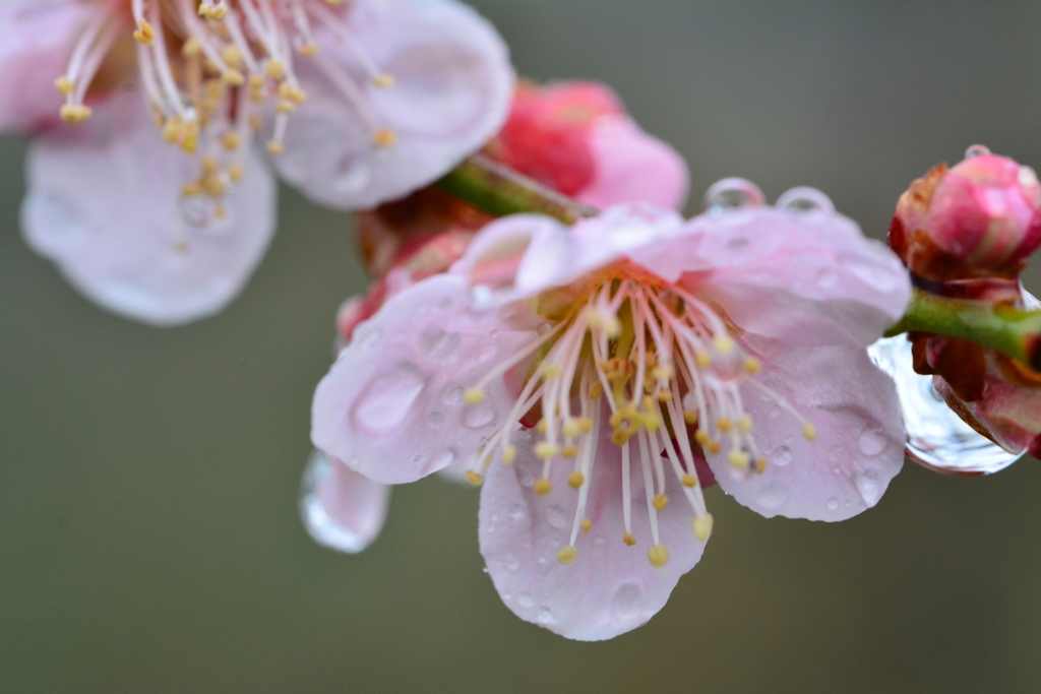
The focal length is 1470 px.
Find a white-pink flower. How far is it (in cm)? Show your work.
Position in the image: (632, 388)
Edges: (323, 450), (903, 309)
Size in pixels = √((903 - 323)² + (450 - 309)²) = 597 px
Physical size ≈ 2.3 cm
Depth = focal length · physical size / size in pixels = 1470 · 2.3 / 597 = 5.7 cm
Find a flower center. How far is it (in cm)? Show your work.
Position in the image: (640, 396)
Edges: (469, 402), (784, 399)
Size in pixels = √((784 - 469)² + (402 - 399)²) = 315 px
Physical size ≈ 1.3 cm
Depth = focal length · physical size / size in pixels = 1470 · 1.3 / 315 = 6.1 cm
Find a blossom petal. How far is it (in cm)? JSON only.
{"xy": [788, 273], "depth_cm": 5.4}
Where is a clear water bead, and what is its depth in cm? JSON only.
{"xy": [936, 419], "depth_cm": 5.7}
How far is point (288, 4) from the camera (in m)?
0.073
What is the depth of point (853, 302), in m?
0.052
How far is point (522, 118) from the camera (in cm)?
8.1
